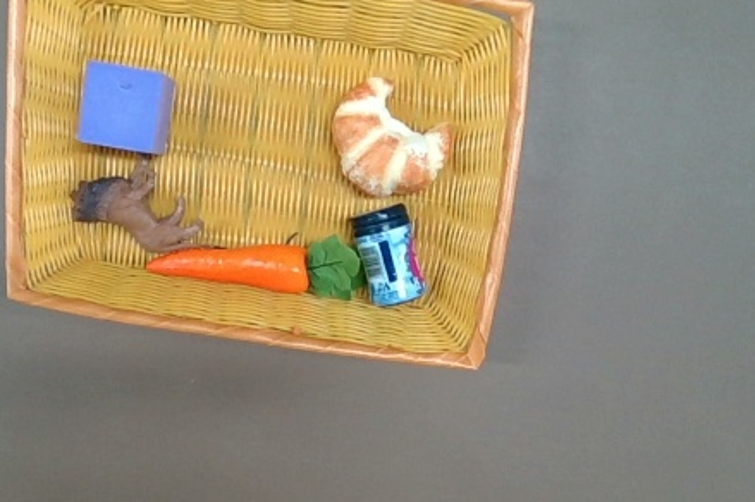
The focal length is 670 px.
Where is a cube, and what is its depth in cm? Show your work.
Pixel: (124, 100)
Edge pixels: (81, 100), (169, 115)
Size in the image = √((169 - 81)² + (115 - 100)²) = 89 px
Physical size ≈ 6.8 cm
Distance = focal length × physical size / size in the image = 670 × 6.8 / 89 = 51.2 cm
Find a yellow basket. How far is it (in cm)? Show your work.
Pixel: (262, 43)
Edge pixels: (10, 120), (515, 184)
Size in the image = √((515 - 10)² + (184 - 120)²) = 509 px
Physical size ≈ 39.2 cm
Distance = focal length × physical size / size in the image = 670 × 39.2 / 509 = 51.6 cm
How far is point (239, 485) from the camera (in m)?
0.628
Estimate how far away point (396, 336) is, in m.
0.544
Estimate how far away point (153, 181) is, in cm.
57.1
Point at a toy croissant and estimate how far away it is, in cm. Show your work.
Pixel: (387, 159)
Edge pixels: (337, 106), (434, 178)
Size in the image = √((434 - 337)² + (178 - 106)²) = 121 px
Physical size ≈ 9.7 cm
Distance = focal length × physical size / size in the image = 670 × 9.7 / 121 = 53.7 cm
